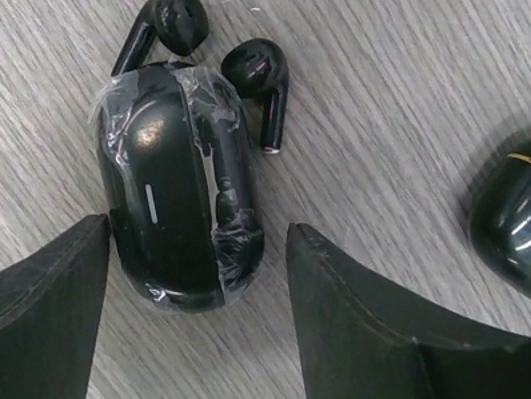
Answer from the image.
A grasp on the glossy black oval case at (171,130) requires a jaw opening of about 3.6 centimetres.
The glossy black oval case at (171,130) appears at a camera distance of 12.4 centimetres.
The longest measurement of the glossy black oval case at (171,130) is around 6.3 centimetres.
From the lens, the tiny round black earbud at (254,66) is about 13.7 centimetres away.
